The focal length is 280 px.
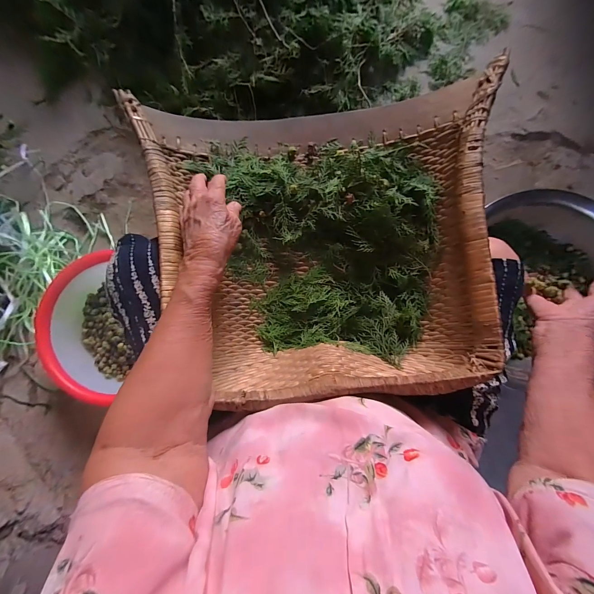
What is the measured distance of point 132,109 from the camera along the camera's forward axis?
38.0 cm

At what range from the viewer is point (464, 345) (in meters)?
0.34

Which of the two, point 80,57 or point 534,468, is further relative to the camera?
point 80,57

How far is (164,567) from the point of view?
16.4 centimetres

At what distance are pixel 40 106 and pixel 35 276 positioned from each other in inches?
19.59

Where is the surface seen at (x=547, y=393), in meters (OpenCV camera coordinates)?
(0.288, 0.111, 0.316)

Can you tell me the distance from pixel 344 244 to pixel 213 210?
0.655 ft

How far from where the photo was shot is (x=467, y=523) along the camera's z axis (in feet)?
0.67

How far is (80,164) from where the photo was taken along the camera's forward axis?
0.79 meters

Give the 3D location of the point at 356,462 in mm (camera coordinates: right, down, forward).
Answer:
(53, 146, 244)

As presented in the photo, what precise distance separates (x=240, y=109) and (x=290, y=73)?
154 mm

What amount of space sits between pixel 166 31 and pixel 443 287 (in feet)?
3.06

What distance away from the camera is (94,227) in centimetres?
79.8

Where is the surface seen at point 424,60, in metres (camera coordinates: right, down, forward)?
(0.360, -0.666, 0.775)

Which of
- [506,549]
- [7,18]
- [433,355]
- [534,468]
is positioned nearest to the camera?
[506,549]

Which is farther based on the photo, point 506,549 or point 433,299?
point 433,299

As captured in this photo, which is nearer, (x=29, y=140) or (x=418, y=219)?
(x=418, y=219)

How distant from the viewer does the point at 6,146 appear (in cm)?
78.4

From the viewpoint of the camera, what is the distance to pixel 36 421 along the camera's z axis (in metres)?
0.74

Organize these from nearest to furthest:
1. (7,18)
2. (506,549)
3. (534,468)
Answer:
(506,549) < (534,468) < (7,18)

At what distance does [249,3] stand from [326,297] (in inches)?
29.92

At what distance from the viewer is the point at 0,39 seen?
2.447 ft

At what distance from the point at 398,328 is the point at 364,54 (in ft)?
2.49
